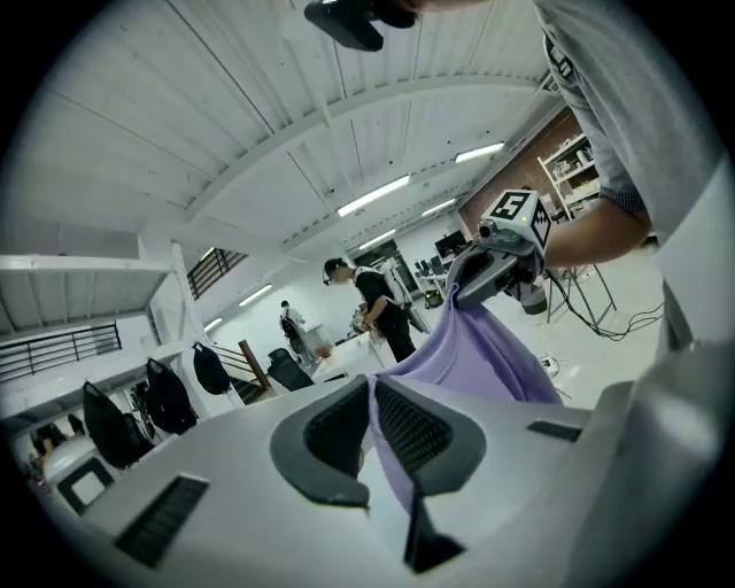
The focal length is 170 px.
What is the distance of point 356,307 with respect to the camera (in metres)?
4.460

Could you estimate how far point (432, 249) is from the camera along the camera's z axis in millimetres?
5118

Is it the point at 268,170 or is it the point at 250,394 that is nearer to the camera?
the point at 268,170

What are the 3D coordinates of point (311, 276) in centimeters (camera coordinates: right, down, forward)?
(-149.8, -44.2, 443.8)

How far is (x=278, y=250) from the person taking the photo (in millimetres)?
3088

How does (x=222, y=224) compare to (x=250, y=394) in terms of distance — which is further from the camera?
(x=250, y=394)

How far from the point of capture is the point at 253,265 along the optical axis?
138.86 inches

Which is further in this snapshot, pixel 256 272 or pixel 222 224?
pixel 256 272

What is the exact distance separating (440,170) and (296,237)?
3.214m

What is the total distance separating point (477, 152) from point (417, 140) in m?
1.211

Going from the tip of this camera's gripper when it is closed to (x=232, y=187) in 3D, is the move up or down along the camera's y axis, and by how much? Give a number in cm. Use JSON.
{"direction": "up", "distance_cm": 105.6}

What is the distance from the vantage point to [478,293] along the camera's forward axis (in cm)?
19.8

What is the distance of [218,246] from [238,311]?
132.67 inches

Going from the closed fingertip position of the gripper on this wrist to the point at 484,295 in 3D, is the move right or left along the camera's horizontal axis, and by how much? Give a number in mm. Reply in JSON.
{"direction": "right", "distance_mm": 140}

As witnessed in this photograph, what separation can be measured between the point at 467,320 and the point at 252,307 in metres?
5.347

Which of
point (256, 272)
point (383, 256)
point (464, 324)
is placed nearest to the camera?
point (464, 324)

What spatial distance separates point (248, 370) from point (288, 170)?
417.8cm

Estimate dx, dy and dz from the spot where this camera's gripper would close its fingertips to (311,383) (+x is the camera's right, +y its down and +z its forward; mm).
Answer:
(-705, 1061, 1823)

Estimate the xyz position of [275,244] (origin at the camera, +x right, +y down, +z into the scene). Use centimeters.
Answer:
(-176.6, -92.7, 297.7)

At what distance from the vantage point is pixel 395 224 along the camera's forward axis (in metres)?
4.711

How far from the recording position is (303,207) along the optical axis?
247.9cm

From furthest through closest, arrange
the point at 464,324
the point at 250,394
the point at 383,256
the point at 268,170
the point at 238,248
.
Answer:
the point at 383,256 → the point at 250,394 → the point at 238,248 → the point at 268,170 → the point at 464,324

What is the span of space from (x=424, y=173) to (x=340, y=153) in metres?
2.014

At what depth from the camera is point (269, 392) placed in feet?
10.531

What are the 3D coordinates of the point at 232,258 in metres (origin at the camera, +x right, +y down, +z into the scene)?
(-3.193, -0.799, 3.415)

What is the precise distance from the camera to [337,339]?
437.5 cm

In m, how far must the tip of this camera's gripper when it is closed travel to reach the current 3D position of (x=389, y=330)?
1.449
